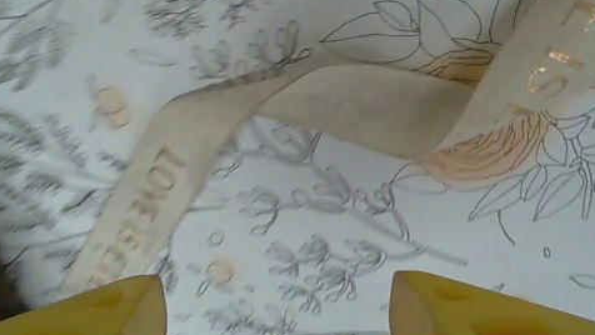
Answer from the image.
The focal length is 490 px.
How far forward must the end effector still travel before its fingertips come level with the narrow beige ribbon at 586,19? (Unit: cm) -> 4.3 cm
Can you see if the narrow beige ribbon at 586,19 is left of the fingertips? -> no
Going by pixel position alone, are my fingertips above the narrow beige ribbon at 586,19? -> no
